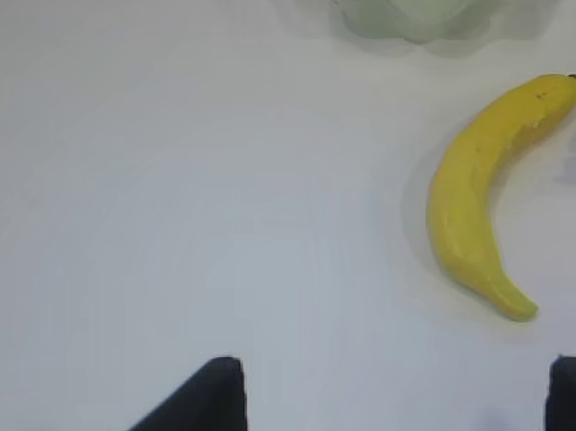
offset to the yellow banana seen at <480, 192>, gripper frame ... Right 2 inches, down 2 inches and forward 11 inches.
